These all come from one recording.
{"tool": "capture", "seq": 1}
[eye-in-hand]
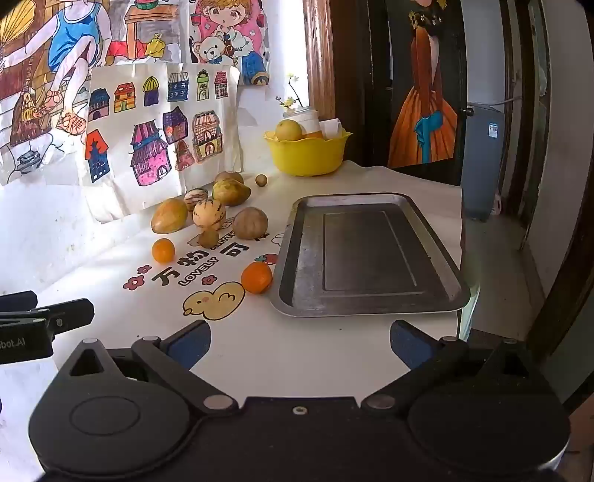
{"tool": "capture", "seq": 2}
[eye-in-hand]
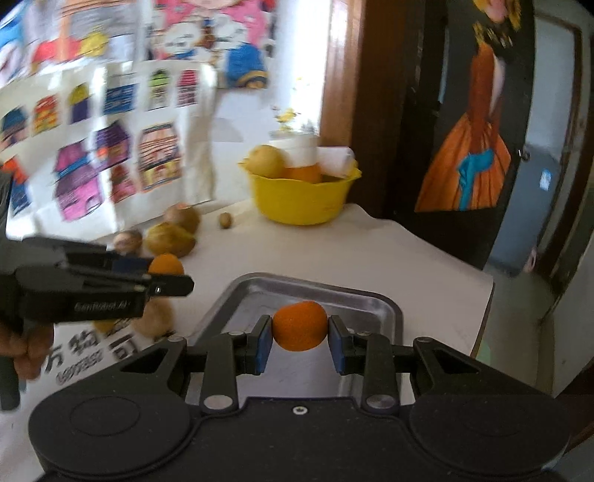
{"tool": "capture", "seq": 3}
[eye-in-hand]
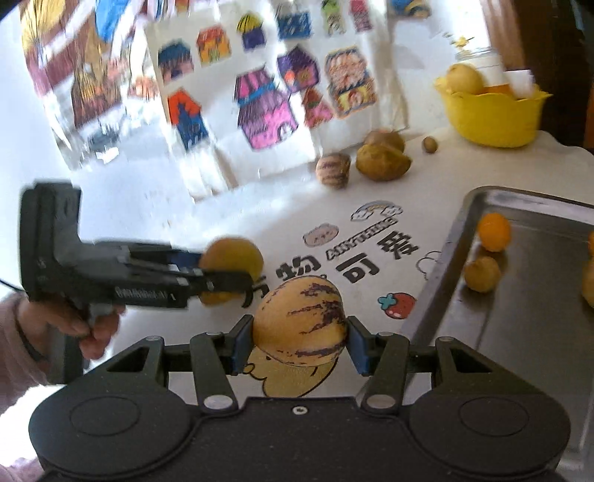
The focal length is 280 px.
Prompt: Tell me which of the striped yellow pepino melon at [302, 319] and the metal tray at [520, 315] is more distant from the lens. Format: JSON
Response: {"result": "metal tray"}

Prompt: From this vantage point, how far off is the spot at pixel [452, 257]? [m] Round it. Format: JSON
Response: {"result_m": 0.20}

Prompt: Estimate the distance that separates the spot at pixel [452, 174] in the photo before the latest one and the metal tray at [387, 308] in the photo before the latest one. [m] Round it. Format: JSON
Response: {"result_m": 0.70}

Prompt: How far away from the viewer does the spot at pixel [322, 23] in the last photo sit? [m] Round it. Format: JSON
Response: {"result_m": 0.29}

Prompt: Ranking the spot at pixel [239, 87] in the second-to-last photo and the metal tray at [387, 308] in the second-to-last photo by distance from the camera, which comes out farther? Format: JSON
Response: {"result": "spot at pixel [239, 87] in the second-to-last photo"}

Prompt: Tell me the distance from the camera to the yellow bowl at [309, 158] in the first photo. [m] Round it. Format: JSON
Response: {"result_m": 0.57}

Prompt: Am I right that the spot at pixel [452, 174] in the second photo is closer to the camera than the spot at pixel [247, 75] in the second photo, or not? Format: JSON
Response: {"result": false}

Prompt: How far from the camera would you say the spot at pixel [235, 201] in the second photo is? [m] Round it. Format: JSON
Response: {"result_m": 0.54}

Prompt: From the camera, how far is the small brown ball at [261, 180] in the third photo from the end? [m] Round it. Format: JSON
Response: {"result_m": 0.58}

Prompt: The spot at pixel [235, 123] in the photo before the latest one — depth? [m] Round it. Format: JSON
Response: {"result_m": 0.46}

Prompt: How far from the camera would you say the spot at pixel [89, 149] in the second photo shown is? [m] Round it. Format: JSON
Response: {"result_m": 0.28}

